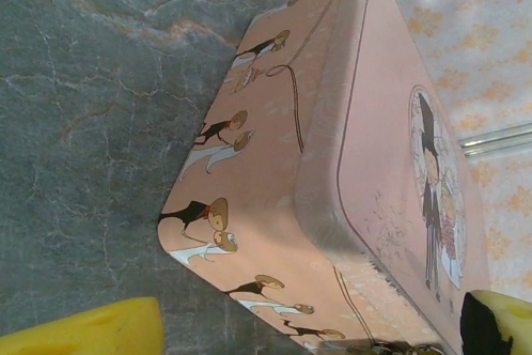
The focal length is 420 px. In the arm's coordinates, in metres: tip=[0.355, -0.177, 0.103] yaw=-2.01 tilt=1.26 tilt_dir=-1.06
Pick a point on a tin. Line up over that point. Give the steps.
Tin: pixel (324, 169)
Spot straight below the gripper: (68, 327)
Gap right in the image ≈ 0.019 m
Gap up in the image ≈ 0.044 m
Image right, in the arm's axes = (cos(yaw), sin(yaw)) = (cos(-2.01), sin(-2.01)) = (-0.425, -0.905)
Image up, in the arm's axes = (-sin(yaw), cos(yaw)) = (0.905, -0.425)
Move = gap right · image right + gap up · image up = 0.019 · (-0.425, -0.905) + 0.044 · (0.905, -0.425) = (0.032, -0.036) m
New position = tip + move = (0.355, -0.177) + (0.032, -0.036) = (0.387, -0.213) m
Length of the move = √(0.032² + (-0.036)²) = 0.048 m
Already lined up (within 0.02 m)? 0.048 ≥ 0.02, so no
